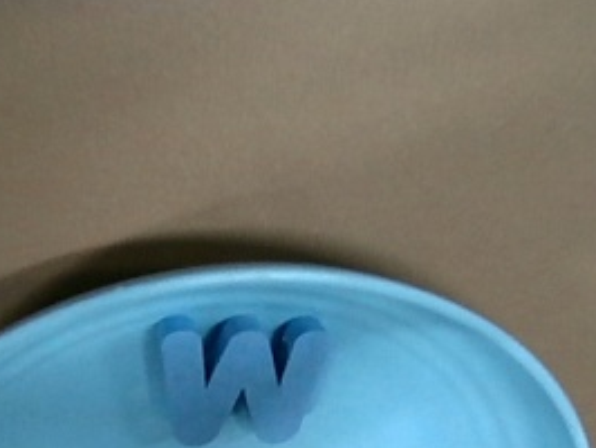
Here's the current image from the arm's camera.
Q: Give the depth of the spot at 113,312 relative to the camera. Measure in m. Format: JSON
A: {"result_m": 0.181}
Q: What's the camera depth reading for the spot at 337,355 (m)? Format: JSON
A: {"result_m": 0.202}
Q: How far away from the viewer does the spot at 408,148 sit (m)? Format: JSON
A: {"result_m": 0.192}
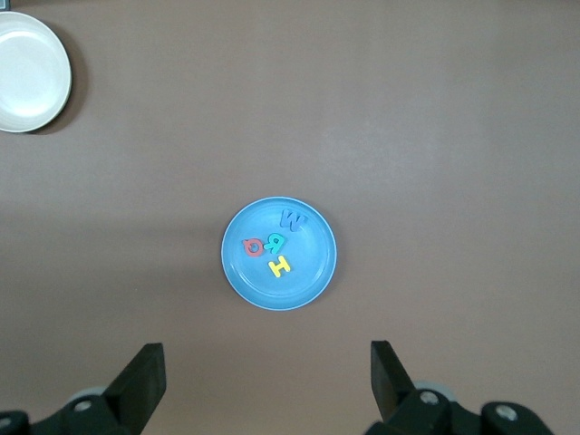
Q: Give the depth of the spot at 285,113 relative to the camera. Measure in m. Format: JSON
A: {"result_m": 0.605}
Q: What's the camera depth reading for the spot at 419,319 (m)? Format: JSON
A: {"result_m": 0.624}
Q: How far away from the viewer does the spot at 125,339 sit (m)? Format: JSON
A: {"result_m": 0.652}
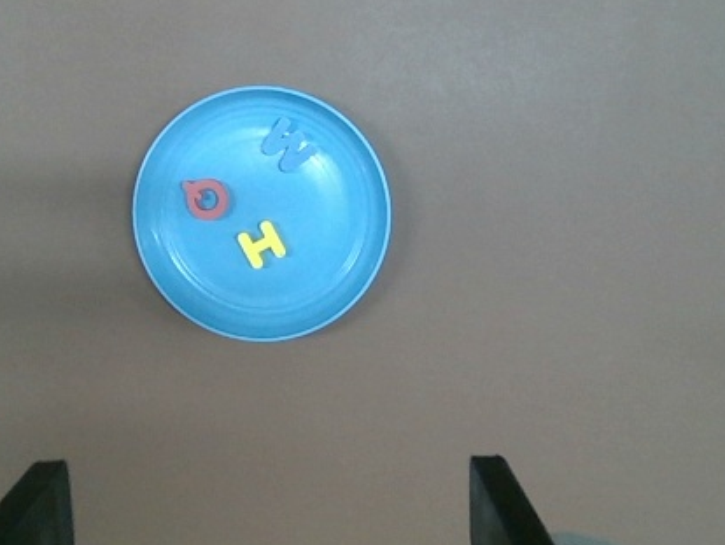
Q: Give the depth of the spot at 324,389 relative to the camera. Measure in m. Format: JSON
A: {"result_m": 0.574}
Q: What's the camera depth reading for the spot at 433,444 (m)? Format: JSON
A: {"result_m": 0.592}
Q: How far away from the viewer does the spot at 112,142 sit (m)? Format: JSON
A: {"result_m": 0.516}
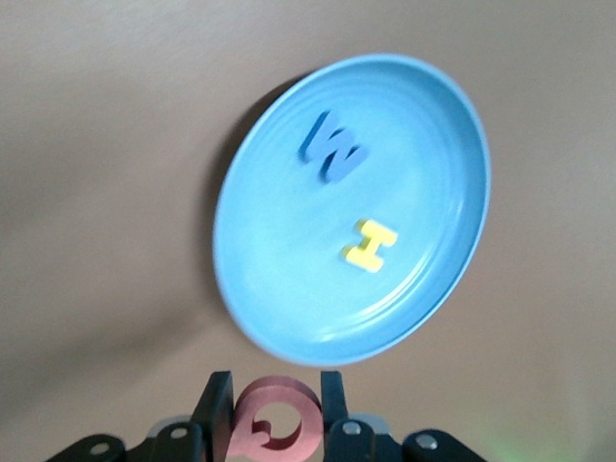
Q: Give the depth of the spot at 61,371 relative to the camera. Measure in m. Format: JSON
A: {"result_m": 0.235}
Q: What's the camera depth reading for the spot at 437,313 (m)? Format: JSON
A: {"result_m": 0.360}
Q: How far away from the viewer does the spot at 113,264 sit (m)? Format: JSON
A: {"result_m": 0.228}
